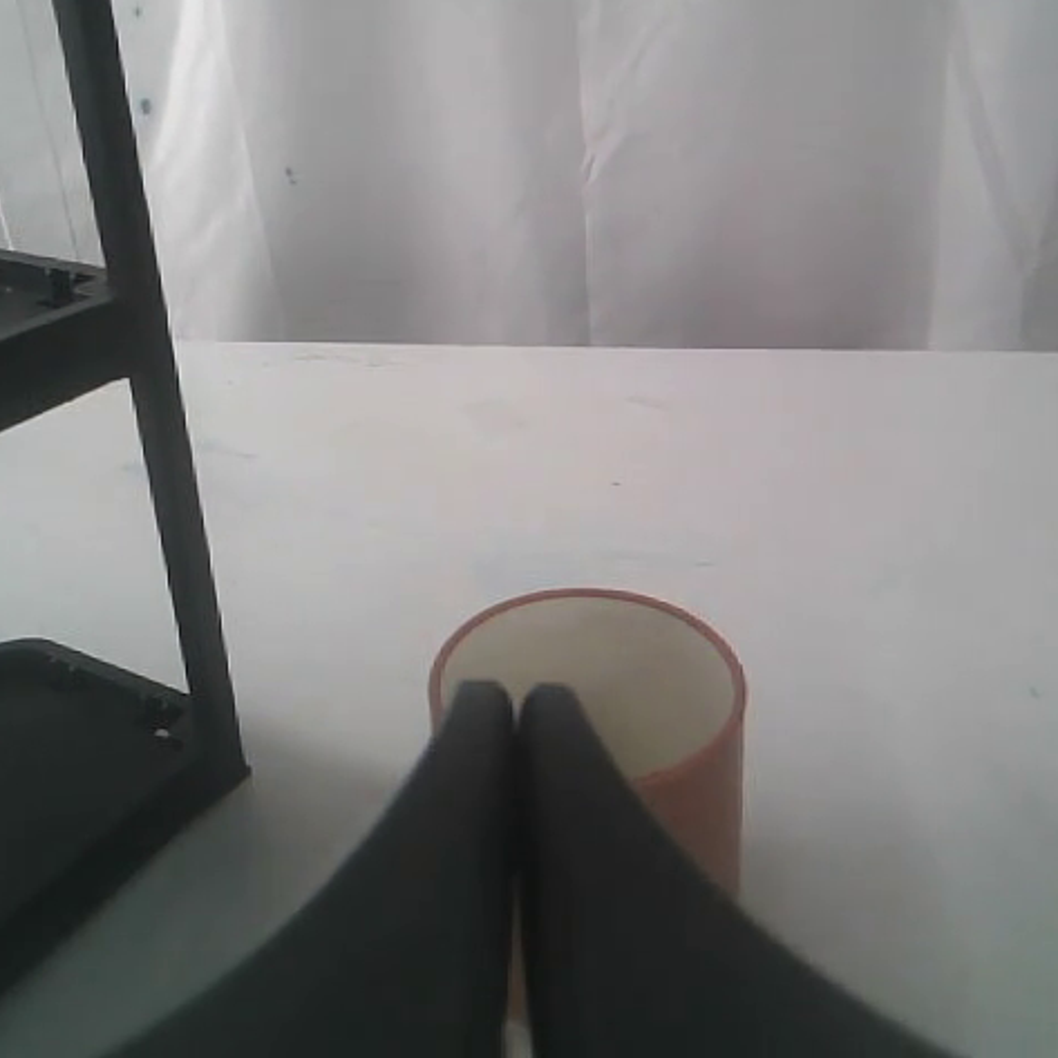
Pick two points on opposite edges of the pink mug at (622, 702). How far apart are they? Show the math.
Physical size ≈ 8.6 cm
Edge pixels: (476, 616), (742, 772)
Apparent size = √((742 − 476)² + (772 − 616)²) = 308 px
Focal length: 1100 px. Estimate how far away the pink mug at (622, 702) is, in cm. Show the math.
Distance from the camera = focal length × physical size / apparent size = 1100 × 8.6 / 308 = 30.7 cm
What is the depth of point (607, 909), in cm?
7.5
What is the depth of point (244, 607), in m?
0.51
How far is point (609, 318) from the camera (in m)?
0.83
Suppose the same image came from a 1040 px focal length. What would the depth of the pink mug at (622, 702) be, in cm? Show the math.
Distance from the camera = focal length × physical size / apparent size = 1040 × 8.6 / 308 = 29.0 cm
